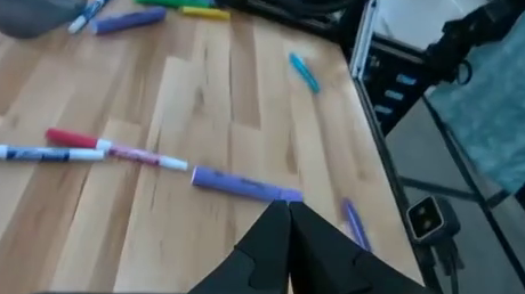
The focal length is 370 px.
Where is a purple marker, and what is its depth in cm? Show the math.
Pixel: (209, 178)
Edge pixels: (192, 174), (302, 199)
Span in the image = √((302 - 192)² + (199 - 174)²) = 113 px
True span ≈ 12.0 cm
Distance from the camera = focal length · true span / span in the image = 370 · 12.0 / 113 = 39.3 cm
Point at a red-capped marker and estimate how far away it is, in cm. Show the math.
Pixel: (63, 137)
Edge pixels: (46, 133), (188, 166)
Span in the image = √((188 - 46)² + (166 - 133)²) = 146 px
True span ≈ 13.6 cm
Distance from the camera = focal length · true span / span in the image = 370 · 13.6 / 146 = 34.5 cm
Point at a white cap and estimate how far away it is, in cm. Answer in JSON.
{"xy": [169, 163], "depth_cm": 37.7}
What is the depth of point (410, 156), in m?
2.176
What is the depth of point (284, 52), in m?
0.631
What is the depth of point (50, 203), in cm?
31.0
